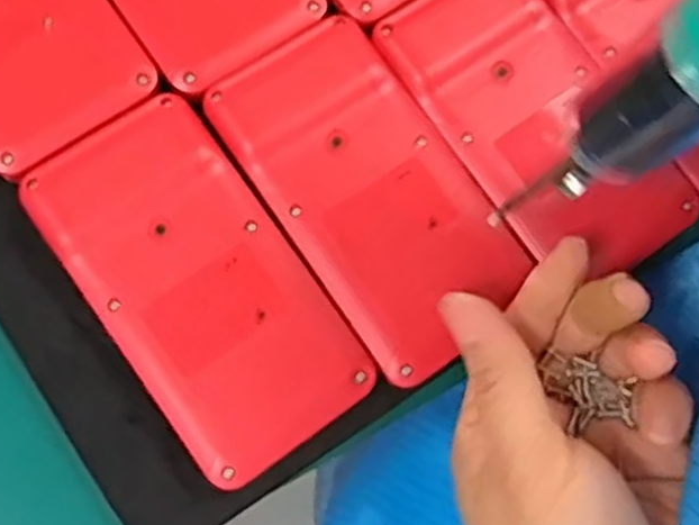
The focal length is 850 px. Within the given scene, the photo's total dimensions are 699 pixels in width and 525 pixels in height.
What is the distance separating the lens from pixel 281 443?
0.872ft

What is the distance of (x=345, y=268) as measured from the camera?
27.8cm

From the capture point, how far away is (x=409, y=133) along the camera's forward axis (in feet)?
0.950

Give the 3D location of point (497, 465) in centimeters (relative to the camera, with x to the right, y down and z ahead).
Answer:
(4.1, 5.6, 23.4)

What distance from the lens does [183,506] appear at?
0.277 metres

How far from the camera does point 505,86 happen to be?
0.293 meters

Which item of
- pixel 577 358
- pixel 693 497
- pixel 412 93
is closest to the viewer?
pixel 693 497

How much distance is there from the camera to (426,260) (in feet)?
0.913

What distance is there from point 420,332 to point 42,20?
163 millimetres

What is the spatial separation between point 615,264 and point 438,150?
0.233 ft

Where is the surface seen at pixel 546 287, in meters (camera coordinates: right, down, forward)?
(0.060, 0.007, 0.256)

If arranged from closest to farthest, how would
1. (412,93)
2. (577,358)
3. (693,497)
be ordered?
(693,497), (577,358), (412,93)

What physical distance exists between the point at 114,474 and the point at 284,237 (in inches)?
3.69

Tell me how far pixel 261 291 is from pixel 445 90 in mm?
94

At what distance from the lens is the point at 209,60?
29.0 centimetres

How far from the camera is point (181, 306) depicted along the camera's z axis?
10.66 inches

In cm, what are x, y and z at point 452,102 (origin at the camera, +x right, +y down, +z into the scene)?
(3.5, -5.5, 29.2)

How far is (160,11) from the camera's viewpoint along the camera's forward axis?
29.3 cm

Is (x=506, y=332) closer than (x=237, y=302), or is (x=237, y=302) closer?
(x=506, y=332)

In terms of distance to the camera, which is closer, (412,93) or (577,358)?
(577,358)

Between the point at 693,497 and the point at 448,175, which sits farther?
the point at 448,175

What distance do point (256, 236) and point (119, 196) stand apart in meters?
0.046

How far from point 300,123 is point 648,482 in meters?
0.158
